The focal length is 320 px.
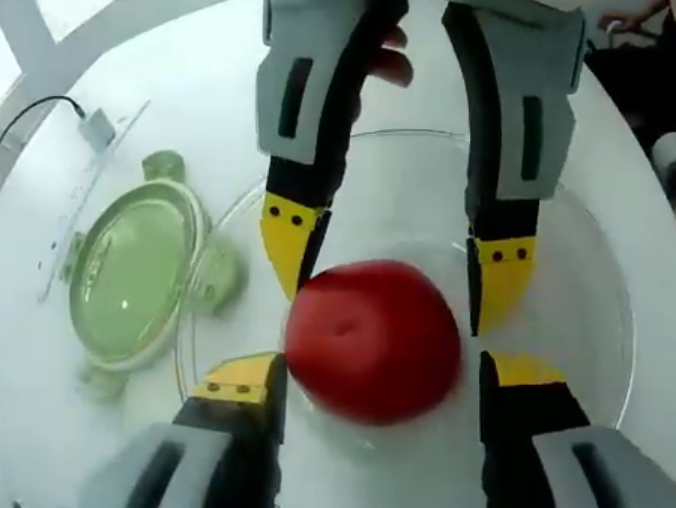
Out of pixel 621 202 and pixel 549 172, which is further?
pixel 621 202

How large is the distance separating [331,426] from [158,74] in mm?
539

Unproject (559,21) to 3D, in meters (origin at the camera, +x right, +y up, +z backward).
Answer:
(0.058, 0.062, -0.052)

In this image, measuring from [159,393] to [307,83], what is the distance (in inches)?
7.48

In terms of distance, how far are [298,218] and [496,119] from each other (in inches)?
3.15

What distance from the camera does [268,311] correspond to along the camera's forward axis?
17.6 cm

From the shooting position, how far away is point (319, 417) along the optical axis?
0.473 feet

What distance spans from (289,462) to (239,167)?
0.678 ft

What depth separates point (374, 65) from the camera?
0.108 meters

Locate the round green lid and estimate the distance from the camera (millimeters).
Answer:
[135, 274], 209 millimeters

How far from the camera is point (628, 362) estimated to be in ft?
0.373

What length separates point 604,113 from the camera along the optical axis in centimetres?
19.6

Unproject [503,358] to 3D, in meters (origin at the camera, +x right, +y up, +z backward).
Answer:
(0.058, -0.039, -0.098)

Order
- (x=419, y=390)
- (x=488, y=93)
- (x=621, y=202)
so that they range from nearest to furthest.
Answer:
(x=488, y=93) → (x=419, y=390) → (x=621, y=202)

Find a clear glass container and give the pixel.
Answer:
[579, 331]

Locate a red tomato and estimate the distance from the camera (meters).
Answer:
(371,338), 0.105 meters

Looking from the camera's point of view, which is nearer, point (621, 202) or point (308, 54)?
point (308, 54)

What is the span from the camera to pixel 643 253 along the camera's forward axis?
13.6cm

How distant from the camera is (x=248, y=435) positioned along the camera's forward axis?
0.072 metres

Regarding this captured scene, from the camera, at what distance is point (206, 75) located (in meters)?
0.343
